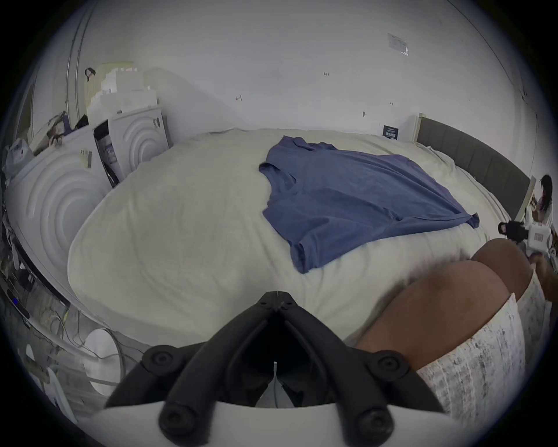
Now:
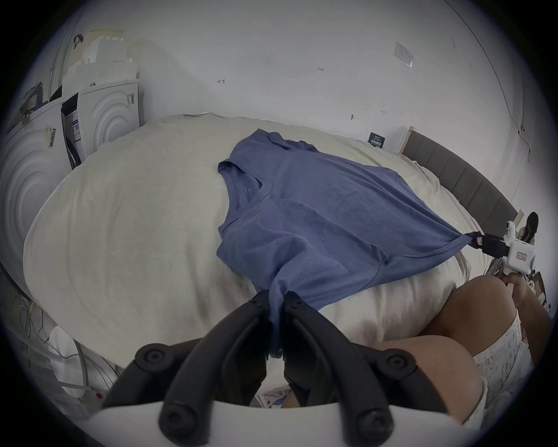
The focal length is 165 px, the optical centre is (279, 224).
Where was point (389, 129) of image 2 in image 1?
[401, 120]
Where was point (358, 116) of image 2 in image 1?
[369, 112]
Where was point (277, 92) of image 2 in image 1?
[291, 101]
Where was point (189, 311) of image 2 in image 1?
[260, 262]
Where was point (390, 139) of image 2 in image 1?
[403, 129]
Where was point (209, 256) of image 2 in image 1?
[269, 227]
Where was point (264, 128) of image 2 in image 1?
[288, 135]
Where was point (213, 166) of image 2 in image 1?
[254, 168]
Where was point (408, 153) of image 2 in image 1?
[422, 140]
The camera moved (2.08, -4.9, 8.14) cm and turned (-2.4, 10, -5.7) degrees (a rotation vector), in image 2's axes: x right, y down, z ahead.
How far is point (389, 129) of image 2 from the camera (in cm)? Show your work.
Match in image 1: (401, 120)
Lens distortion: too large to triangulate
Depth ≈ 109.6 cm
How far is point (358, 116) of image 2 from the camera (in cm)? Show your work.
Match in image 1: (369, 112)
Lens distortion: too large to triangulate
Depth ≈ 102.9 cm
